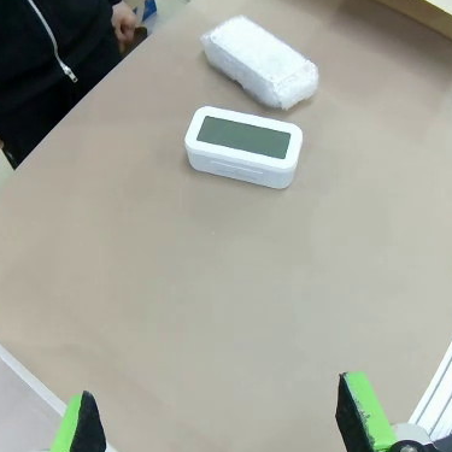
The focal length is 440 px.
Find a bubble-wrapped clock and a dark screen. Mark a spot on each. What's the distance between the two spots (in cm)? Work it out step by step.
Bubble-wrapped clock: at (259, 62), depth ≈ 52.9 cm
Dark screen: at (246, 146), depth ≈ 49.6 cm
Offset in the image plane ≈ 13.3 cm
Depth offset = 52.9 - 49.6 = 3.3 cm
Distance = sqrt(offset in the image plane^2 + depth offset^2) = sqrt(13.3^2 + 3.3^2) = 13.7 cm
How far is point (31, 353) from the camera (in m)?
0.487
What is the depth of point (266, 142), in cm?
49.6
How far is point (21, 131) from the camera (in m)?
0.746
